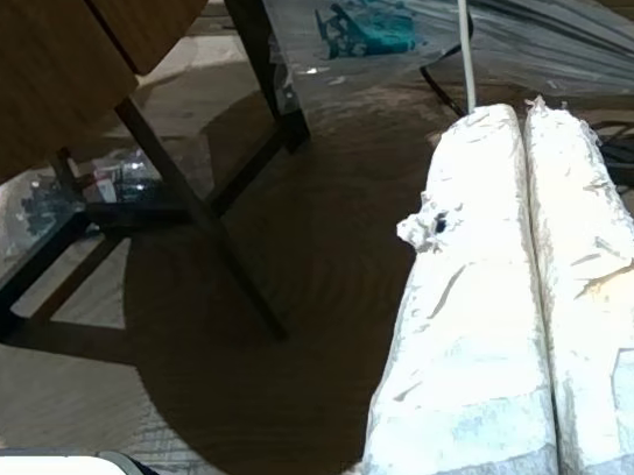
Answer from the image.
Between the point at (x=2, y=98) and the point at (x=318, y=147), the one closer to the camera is the point at (x=2, y=98).
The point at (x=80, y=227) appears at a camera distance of 839 millimeters.
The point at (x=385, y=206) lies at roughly 808 millimeters from the camera.
